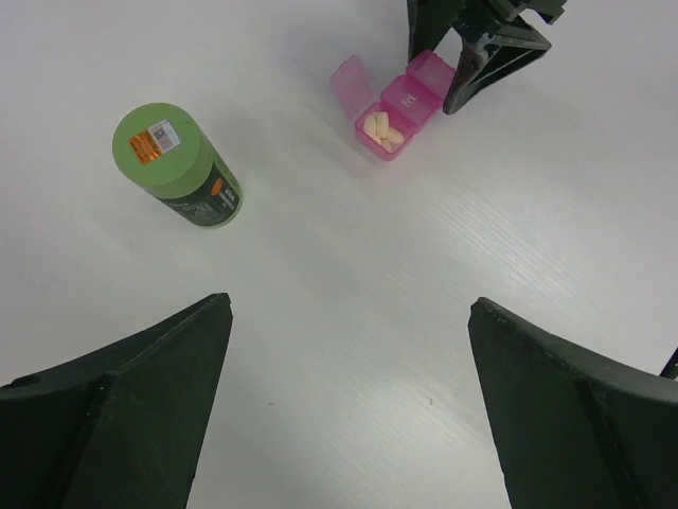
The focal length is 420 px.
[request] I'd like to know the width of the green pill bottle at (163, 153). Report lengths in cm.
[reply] 4.5 centimeters
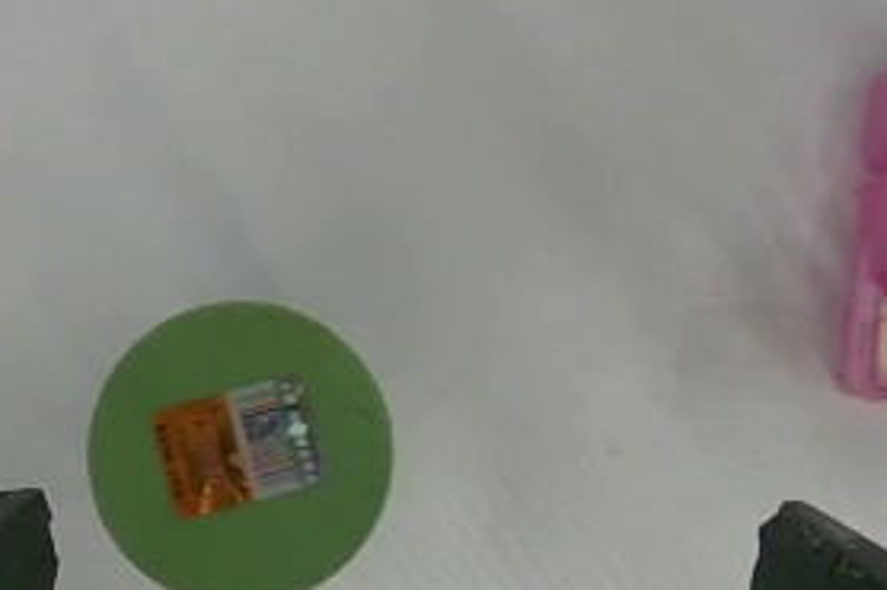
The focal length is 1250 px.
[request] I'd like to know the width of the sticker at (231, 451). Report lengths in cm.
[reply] 2.4 centimeters
